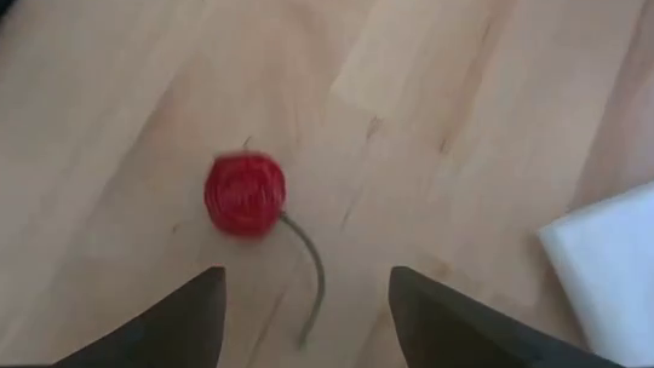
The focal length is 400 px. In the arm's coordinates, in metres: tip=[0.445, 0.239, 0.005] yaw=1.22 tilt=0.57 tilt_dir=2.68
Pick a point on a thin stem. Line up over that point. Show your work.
Thin stem: at (321, 276)
Where the gripper would land: (308, 280)
Gap right in the image ≈ 0.004 m
Gap up in the image ≈ 0.000 m
Image right, in the arm's axes = (cos(yaw), sin(yaw)) = (cos(1.22), sin(1.22)) = (0.344, 0.939)
Image up, in the arm's axes = (-sin(yaw), cos(yaw)) = (-0.939, 0.344)
Move = gap right × image right + gap up × image up = 0.004 × (0.344, 0.939) + 0.000 × (-0.939, 0.344) = (0.001, 0.004) m
Goal = tip + move = (0.445, 0.239) + (0.001, 0.004) = (0.446, 0.243) m
Length of the move = √(0.001² + 0.004²) = 0.004 m
Lined up already (within 0.02 m)? 0.004 < 0.02, so yes
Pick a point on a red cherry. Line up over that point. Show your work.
Red cherry: at (245, 193)
Where the gripper would land: (308, 280)
Gap right in the image ≈ -0.020 m
Gap up in the image ≈ 0.023 m
Image right, in the arm's axes = (cos(yaw), sin(yaw)) = (cos(1.22), sin(1.22)) = (0.344, 0.939)
Image up, in the arm's axes = (-sin(yaw), cos(yaw)) = (-0.939, 0.344)
Move = gap right × image right + gap up × image up = -0.020 × (0.344, 0.939) + 0.023 × (-0.939, 0.344) = (-0.028, -0.011) m
Goal = tip + move = (0.445, 0.239) + (-0.028, -0.011) = (0.417, 0.228) m
Length of the move = √((-0.028)² + (-0.011)²) = 0.030 m
Lined up already (within 0.02 m)? 0.030 ≥ 0.02, so no
